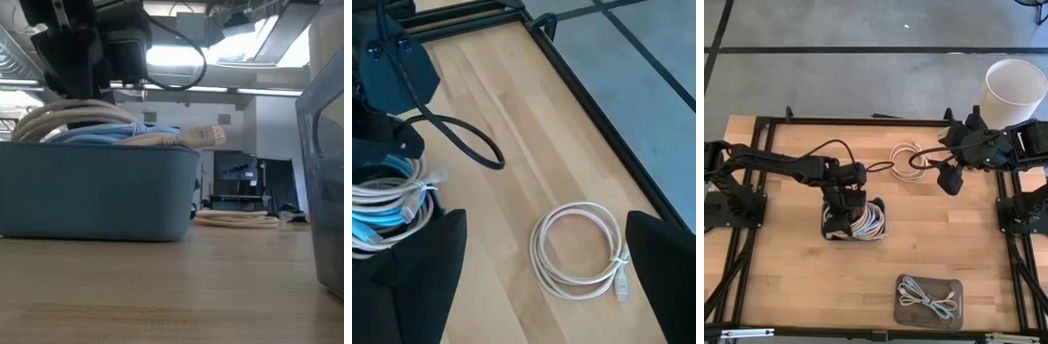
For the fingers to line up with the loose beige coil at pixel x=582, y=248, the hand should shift three inches right.
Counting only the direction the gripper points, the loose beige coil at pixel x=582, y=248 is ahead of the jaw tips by twelve inches.
